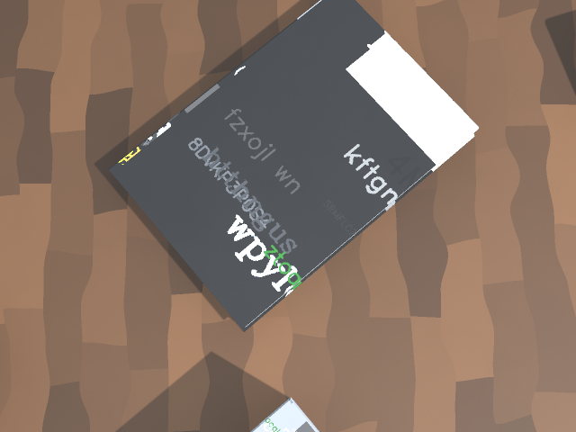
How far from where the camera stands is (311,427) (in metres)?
0.40

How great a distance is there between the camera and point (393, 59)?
482 millimetres

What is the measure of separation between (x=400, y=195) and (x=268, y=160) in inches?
3.02

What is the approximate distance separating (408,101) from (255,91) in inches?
3.42

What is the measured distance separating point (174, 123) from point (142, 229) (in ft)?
0.21

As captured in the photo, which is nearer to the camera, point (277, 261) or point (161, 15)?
point (277, 261)

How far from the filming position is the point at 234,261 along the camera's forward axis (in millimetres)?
457

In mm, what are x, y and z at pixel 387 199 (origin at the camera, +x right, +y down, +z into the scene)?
(55, -9, 463)

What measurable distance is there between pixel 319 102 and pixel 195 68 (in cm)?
8.0

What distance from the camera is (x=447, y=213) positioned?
47.4 cm

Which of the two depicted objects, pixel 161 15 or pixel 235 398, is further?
pixel 161 15

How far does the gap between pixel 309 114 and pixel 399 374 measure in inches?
5.99

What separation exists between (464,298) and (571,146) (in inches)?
4.28

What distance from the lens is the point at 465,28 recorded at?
50.1 cm

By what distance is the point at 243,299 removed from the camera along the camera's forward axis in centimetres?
45.2

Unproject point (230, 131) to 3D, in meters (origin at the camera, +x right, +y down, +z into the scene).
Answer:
(-0.032, -0.047, 0.475)

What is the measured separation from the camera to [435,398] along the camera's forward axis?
0.45m

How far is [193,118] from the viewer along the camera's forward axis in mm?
478

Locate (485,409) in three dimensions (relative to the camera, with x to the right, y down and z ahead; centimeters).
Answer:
(10.5, 10.3, 44.7)

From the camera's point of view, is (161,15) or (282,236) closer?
(282,236)

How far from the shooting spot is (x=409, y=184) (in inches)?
18.28
